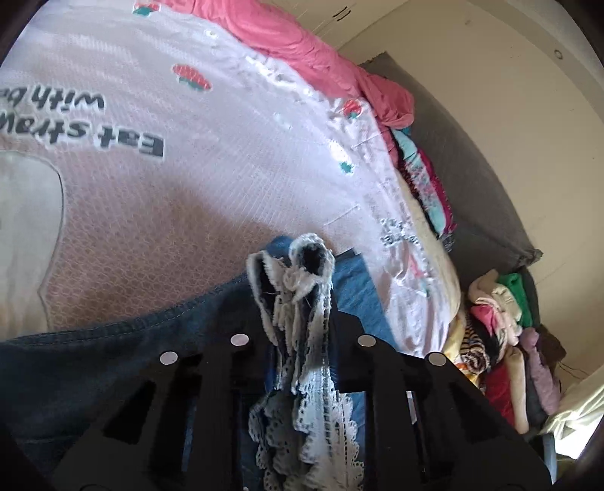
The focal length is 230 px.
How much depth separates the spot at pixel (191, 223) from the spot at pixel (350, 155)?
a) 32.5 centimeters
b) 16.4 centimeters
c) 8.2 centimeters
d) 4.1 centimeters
a
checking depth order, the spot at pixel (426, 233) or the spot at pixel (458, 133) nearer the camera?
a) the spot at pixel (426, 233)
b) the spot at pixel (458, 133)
a
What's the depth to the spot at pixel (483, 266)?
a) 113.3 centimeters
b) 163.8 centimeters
a
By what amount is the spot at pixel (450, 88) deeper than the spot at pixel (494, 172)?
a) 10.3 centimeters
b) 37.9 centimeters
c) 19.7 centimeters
c
